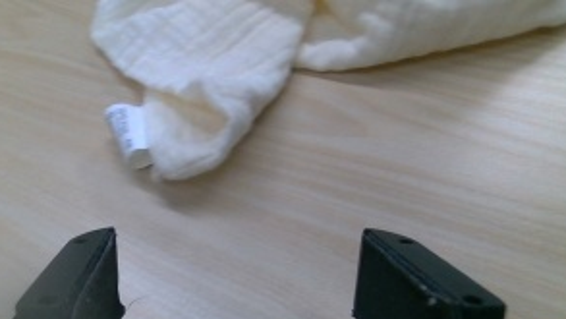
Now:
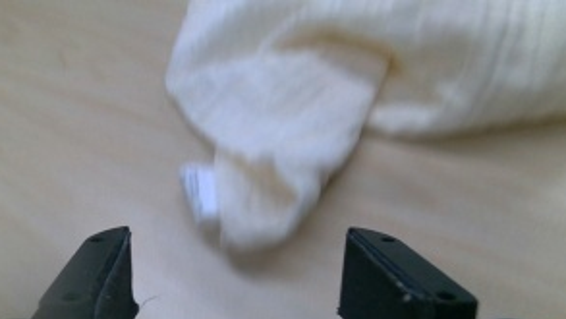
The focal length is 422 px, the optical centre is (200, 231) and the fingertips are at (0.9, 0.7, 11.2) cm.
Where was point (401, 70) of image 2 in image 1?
[327, 7]
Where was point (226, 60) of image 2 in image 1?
[153, 7]
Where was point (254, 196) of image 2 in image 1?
[184, 126]
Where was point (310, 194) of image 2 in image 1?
[242, 119]
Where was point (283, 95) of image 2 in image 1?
[211, 35]
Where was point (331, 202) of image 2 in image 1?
[264, 134]
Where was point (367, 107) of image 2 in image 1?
[296, 43]
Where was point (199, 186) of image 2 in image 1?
[127, 124]
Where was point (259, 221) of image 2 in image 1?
[190, 148]
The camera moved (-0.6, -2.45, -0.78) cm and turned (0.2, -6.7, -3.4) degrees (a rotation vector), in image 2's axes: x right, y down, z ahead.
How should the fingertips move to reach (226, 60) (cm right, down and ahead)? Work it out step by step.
Match in image 1: (153, 7)
Lens distortion: small
With the camera's turn undone = (153, 7) rotated by (-0.2, 6.7, 3.4) degrees = (216, 9)
Shift in y = 9 - 60 = -51 px
Pixels from centre = 9 - 231 = -222 px
Depth = (focal length * move down - pixels from centre * move ahead) / shift = (422 * (-2.45) - (-222) * (-0.78)) / (-51) = (-1033.9 - 173.16) / (-51) = -1207.06 / (-51) = 23.7 cm
Right of the camera = (x - centre x) * depth / focal length = (226 - 200) * 23.7 / 422 = 1.5 cm
Down from the camera = (y - centre y) * depth / focal length = (60 - 231) * 23.7 / 422 = -9.6 cm
From the fingertips = (right, down, depth) - fingertips = (1.5, -9.6, 23.7) - (0.9, 0.7, 11.2) = (0.6, -10.3, 12.5) cm
Between the fingers? no
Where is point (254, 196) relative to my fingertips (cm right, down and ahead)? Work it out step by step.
Match in image 1: (184, 126)
Lens distortion: small
With the camera's turn undone = (184, 126) rotated by (-0.2, 6.7, 3.4) degrees = (240, 128)
Shift in y = 128 - 196 = -68 px
Pixels from centre = 128 - 231 = -103 px
Depth = (focal length * move down - pixels from centre * move ahead) / shift = (422 * (-2.45) - (-103) * (-0.78)) / (-68) = (-1033.9 - 80.34) / (-68) = -1114.24 / (-68) = 16.4 cm
Right of the camera = (x - centre x) * depth / focal length = (254 - 200) * 16.4 / 422 = 2.1 cm
Down from the camera = (y - centre y) * depth / focal length = (196 - 231) * 16.4 / 422 = -1.4 cm
From the fingertips = (right, down, depth) - fingertips = (2.1, -1.4, 16.4) - (0.9, 0.7, 11.2) = (1.2, -2.1, 5.2) cm
Between the fingers? no
